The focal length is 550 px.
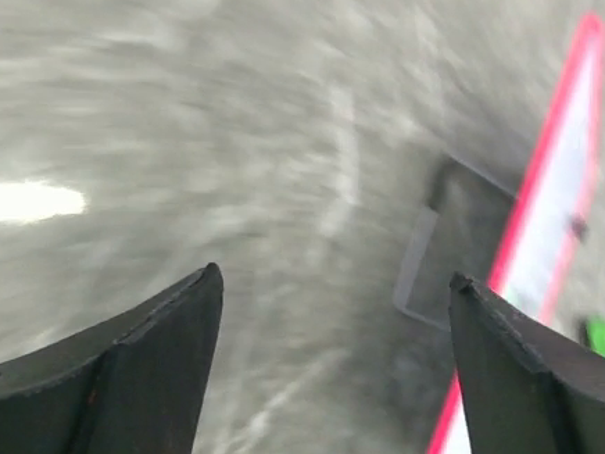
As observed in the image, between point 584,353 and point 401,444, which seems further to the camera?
point 401,444

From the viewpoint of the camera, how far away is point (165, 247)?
40.0cm

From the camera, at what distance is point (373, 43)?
0.468 metres

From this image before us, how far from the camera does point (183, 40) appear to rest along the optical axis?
40.6 cm

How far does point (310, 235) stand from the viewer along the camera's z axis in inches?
17.48

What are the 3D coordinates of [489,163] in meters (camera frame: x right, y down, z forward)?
(0.184, -0.063, 0.519)

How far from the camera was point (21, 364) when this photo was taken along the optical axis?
0.087 m

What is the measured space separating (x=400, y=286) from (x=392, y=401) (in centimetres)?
10.2

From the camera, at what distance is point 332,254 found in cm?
45.2

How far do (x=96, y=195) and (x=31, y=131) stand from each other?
0.056 m

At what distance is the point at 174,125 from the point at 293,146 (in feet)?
0.306

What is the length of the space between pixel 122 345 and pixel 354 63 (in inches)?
16.00

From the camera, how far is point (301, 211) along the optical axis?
17.38 inches

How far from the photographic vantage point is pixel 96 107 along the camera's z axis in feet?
1.257

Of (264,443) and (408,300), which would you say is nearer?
(264,443)

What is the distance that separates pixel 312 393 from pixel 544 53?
0.418 metres

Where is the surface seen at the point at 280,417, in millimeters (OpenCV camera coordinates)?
(-16, 150, 435)

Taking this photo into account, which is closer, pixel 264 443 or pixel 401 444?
pixel 264 443

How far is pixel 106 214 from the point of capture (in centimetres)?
38.6

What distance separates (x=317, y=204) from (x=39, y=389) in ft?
1.247

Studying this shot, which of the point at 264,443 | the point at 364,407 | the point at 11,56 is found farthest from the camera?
the point at 364,407

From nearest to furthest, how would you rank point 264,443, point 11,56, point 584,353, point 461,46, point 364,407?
point 584,353
point 11,56
point 264,443
point 364,407
point 461,46

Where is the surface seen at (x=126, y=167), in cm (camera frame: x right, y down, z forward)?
(-12.1, -4.2, 39.1)
